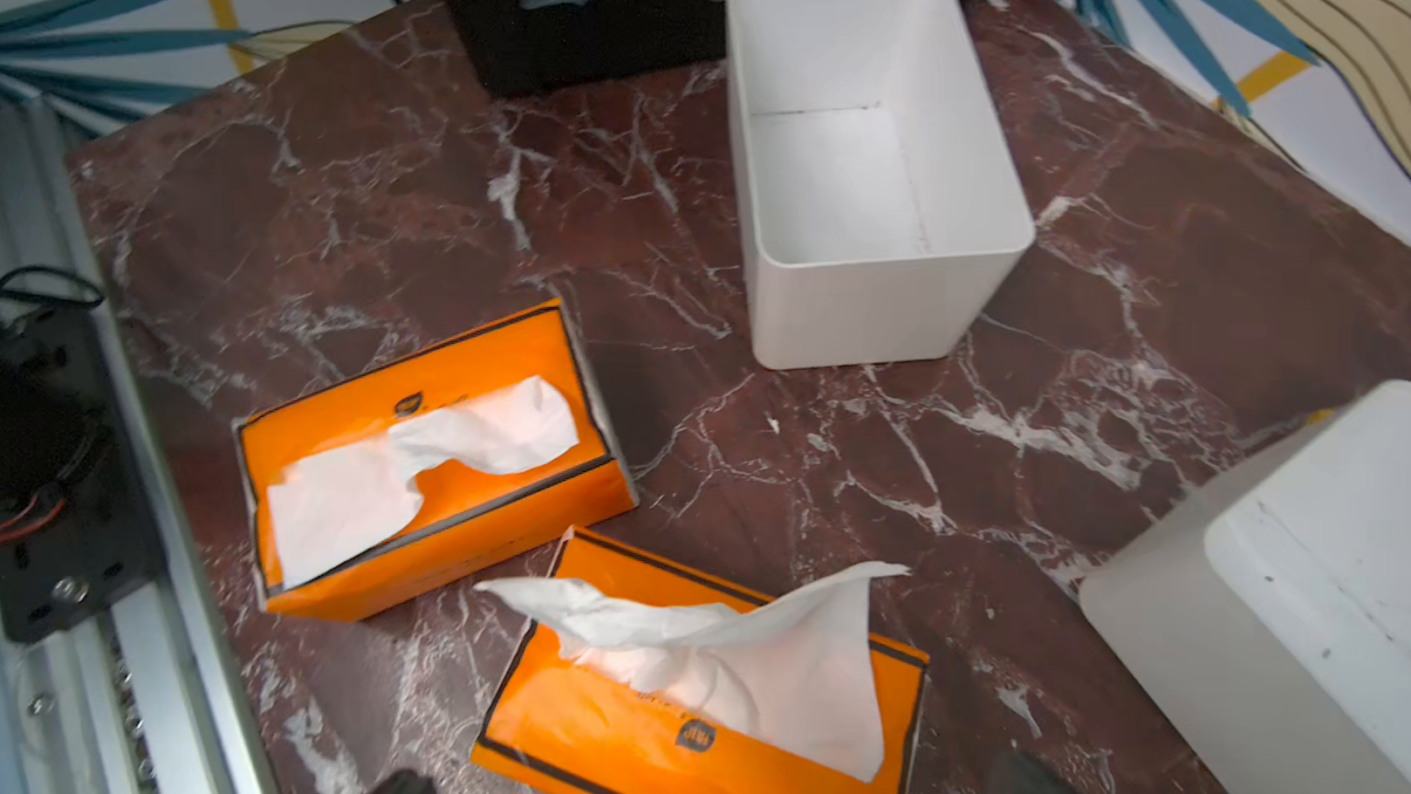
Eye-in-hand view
Question: Please report the distance between the lens and the white tissue at (342, 498). Tell me briefly.
Answer: 24.4 centimetres from the camera.

Question: Could you tell me how long the orange pack at (488, 516) is in the real world? Tell me briefly.
Answer: 15.2 centimetres or so.

Question: How far is the orange pack at (488, 516) from where the picture was taken? Answer in a sentence.
Answer: The camera is 25.1 centimetres from the orange pack at (488, 516).

